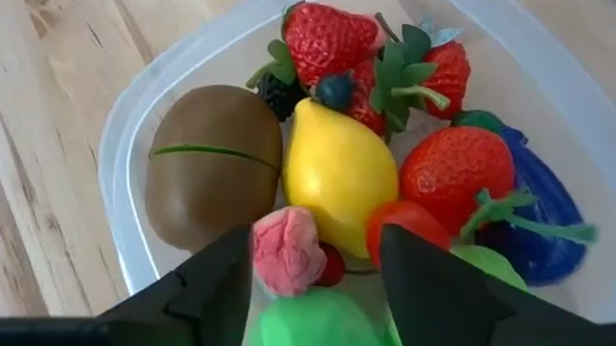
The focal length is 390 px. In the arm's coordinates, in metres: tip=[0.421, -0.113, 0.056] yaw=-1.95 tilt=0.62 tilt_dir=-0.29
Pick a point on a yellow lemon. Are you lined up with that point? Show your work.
Yellow lemon: pixel (340, 173)
Spot straight below the gripper: (324, 249)
Error right in the image: about 0.006 m
Error up in the image: about 0.025 m
Image right, in the arm's axes = (cos(yaw), sin(yaw)) = (cos(-1.95), sin(-1.95)) = (-0.370, -0.929)
Image up, in the arm's axes = (-sin(yaw), cos(yaw)) = (0.929, -0.370)
Move = error right * image right + error up * image up = 0.006 * (-0.370, -0.929) + 0.025 * (0.929, -0.370) = (0.021, -0.015) m
New position = tip + move = (0.421, -0.113) + (0.021, -0.015) = (0.442, -0.128) m
Length of the move = sqrt(0.021^2 + (-0.015)^2) = 0.026 m
Lined up (within 0.02 m)? 0.026 >= 0.02, so no
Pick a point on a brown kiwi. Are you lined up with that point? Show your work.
Brown kiwi: pixel (212, 167)
Spot straight below the gripper: (324, 249)
Error right in the image: about -0.036 m
Error up in the image: about 0.028 m
Image right, in the arm's axes = (cos(yaw), sin(yaw)) = (cos(-1.95), sin(-1.95)) = (-0.370, -0.929)
Image up, in the arm's axes = (-sin(yaw), cos(yaw)) = (0.929, -0.370)
Move = error right * image right + error up * image up = -0.036 * (-0.370, -0.929) + 0.028 * (0.929, -0.370) = (0.039, 0.023) m
New position = tip + move = (0.421, -0.113) + (0.039, 0.023) = (0.460, -0.090) m
Length of the move = sqrt(0.039^2 + 0.023^2) = 0.045 m
Lined up (within 0.02 m)? 0.045 >= 0.02, so no
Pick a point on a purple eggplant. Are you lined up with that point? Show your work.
Purple eggplant: pixel (537, 196)
Spot straight below the gripper: (324, 249)
Error right in the image: about 0.075 m
Error up in the image: about 0.018 m
Image right, in the arm's axes = (cos(yaw), sin(yaw)) = (cos(-1.95), sin(-1.95)) = (-0.370, -0.929)
Image up, in the arm's axes = (-sin(yaw), cos(yaw)) = (0.929, -0.370)
Move = error right * image right + error up * image up = 0.075 * (-0.370, -0.929) + 0.018 * (0.929, -0.370) = (-0.011, -0.076) m
New position = tip + move = (0.421, -0.113) + (-0.011, -0.076) = (0.410, -0.189) m
Length of the move = sqrt((-0.011)^2 + (-0.076)^2) = 0.077 m
Lined up (within 0.02 m)? 0.077 >= 0.02, so no
